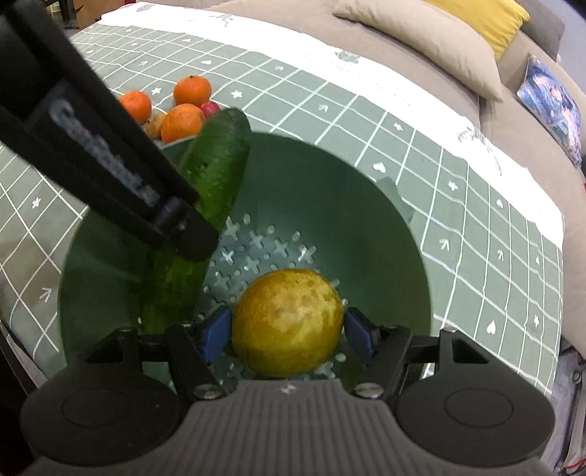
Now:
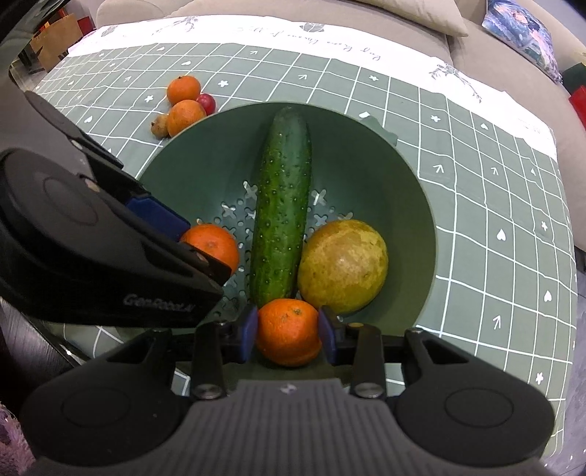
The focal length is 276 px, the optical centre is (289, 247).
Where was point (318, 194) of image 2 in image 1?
[305, 249]
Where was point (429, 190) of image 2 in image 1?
[430, 269]
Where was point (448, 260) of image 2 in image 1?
hidden
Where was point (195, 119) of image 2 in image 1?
[191, 129]
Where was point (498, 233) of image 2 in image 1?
[488, 325]
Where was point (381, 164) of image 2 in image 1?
[386, 239]
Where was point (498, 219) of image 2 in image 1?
[492, 310]
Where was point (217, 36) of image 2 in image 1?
[246, 41]
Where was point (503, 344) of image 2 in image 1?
hidden
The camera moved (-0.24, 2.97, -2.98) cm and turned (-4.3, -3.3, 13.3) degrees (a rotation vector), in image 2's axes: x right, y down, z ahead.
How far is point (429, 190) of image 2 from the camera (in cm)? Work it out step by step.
In image 1: (430, 269)
Lens distortion: too large to triangulate
Depth by eye ≈ 25.7 cm
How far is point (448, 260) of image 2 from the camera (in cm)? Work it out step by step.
In image 1: hidden, so can't triangulate
Depth by eye ≈ 23.0 cm
